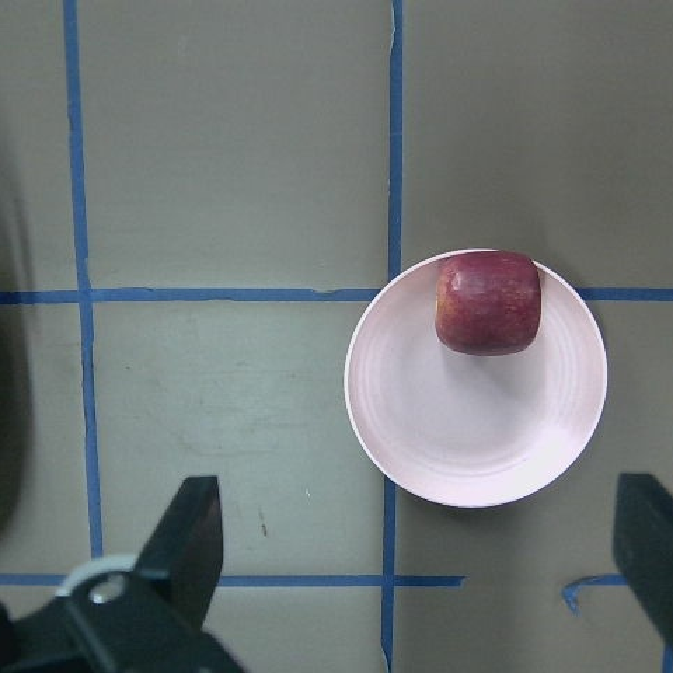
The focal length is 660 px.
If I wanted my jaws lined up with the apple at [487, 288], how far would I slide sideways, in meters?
0.060 meters to the right
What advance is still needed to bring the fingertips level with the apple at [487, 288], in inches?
11.3 inches
